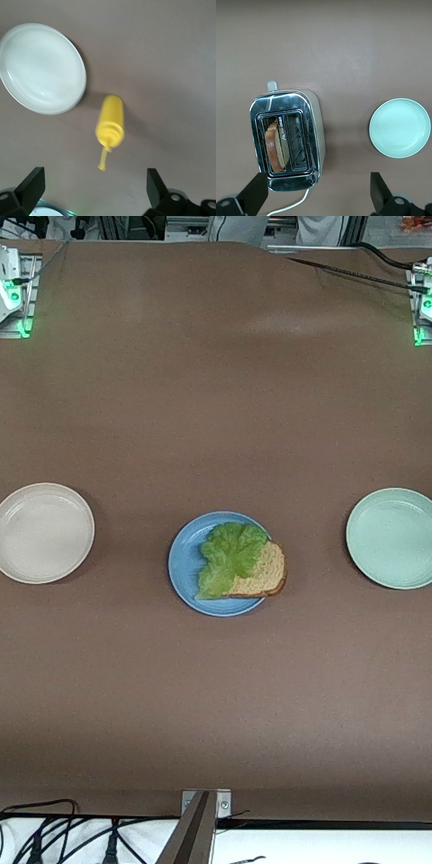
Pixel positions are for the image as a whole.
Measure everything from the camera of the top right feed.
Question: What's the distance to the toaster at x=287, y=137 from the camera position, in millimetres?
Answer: Approx. 425 millimetres

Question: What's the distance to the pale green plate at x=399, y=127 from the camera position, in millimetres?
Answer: Approx. 580 millimetres

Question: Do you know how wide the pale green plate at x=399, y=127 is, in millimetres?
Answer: Approx. 201 millimetres

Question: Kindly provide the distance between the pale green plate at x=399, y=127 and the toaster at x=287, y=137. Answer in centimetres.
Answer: Approx. 36.9 centimetres

